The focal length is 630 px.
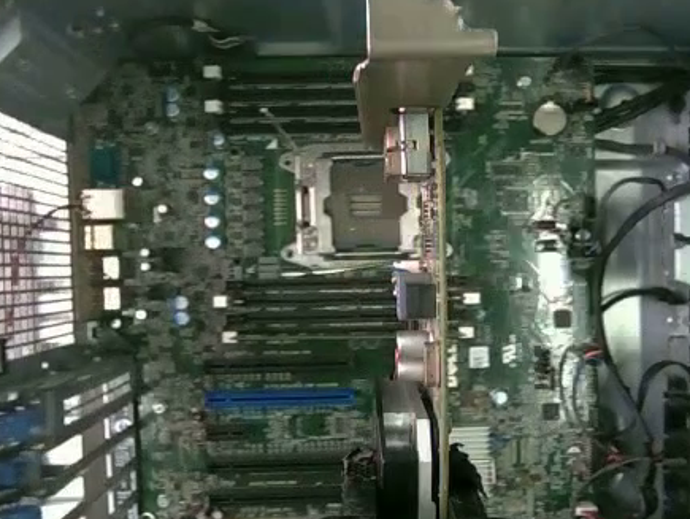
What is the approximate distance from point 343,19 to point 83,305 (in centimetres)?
21.4

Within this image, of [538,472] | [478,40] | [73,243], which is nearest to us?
[478,40]

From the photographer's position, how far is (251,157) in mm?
384

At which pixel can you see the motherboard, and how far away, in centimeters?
(525, 238), 38.2 centimeters

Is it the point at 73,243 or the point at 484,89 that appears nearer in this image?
the point at 73,243

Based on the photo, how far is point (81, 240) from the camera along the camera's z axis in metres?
0.360

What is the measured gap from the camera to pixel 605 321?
39.0 centimetres

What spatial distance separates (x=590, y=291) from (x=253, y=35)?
25.2 cm

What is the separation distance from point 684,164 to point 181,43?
316mm

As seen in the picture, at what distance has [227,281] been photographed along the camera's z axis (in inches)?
14.87

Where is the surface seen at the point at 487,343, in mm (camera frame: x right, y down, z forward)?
(89, 52, 381)

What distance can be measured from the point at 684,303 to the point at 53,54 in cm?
38.1

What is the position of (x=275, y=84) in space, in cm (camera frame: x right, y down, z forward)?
(-4.1, -10.5, 38.5)

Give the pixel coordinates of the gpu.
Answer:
[419, 270]

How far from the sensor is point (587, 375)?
0.379 meters

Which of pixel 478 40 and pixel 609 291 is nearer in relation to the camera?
pixel 478 40

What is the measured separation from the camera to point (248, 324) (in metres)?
0.383

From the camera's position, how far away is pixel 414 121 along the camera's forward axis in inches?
5.49

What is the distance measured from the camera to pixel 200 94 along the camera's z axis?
0.387 meters
